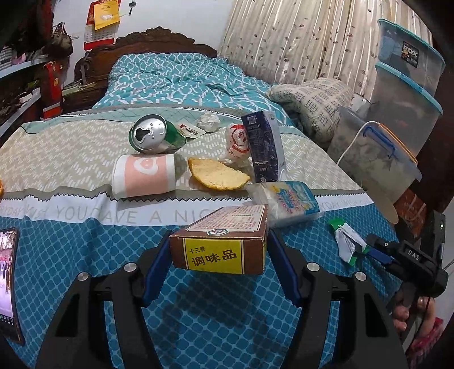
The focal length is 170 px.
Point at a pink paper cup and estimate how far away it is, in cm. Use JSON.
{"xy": [145, 176], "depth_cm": 20.1}
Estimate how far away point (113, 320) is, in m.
0.102
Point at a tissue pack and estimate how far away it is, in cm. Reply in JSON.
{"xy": [287, 201], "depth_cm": 22.3}
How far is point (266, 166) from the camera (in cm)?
26.8
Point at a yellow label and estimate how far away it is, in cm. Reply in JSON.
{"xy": [218, 255], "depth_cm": 8.9}
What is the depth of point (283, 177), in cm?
27.9
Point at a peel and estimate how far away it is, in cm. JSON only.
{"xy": [217, 174], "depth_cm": 27.4}
